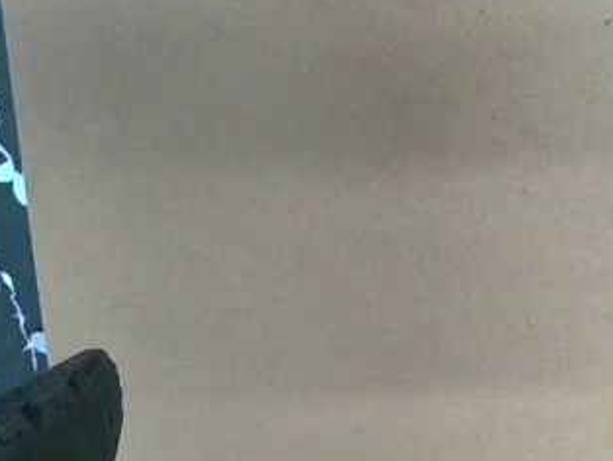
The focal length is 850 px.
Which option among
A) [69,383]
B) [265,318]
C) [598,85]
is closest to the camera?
[69,383]

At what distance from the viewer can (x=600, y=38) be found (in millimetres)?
192

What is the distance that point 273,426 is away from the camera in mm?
263

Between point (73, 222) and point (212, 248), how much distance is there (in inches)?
1.59

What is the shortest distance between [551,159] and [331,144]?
0.06 metres

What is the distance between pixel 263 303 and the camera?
24.4cm

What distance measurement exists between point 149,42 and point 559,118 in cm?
10.3

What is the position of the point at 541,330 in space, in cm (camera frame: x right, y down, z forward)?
(6.5, 2.8, 22.9)

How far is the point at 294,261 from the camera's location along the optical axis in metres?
0.24

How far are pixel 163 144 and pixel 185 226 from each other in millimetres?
24

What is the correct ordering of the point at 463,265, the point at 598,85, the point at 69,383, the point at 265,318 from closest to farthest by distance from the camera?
the point at 69,383 < the point at 598,85 < the point at 463,265 < the point at 265,318

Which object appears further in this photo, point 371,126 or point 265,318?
point 265,318

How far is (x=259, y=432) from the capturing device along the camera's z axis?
0.27 metres

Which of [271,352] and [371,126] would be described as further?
[271,352]

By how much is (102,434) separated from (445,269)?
0.372ft

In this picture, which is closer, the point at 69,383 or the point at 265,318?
the point at 69,383

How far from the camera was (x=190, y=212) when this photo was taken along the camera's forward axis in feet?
0.78

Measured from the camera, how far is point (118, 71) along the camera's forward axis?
0.22m

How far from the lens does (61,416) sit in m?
0.12

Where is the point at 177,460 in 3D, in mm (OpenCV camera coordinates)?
(-42, 75, 278)

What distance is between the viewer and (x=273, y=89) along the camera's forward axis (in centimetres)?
21.6

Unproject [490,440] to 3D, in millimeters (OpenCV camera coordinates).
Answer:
(56, 63, 248)

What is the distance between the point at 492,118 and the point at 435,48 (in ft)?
0.07
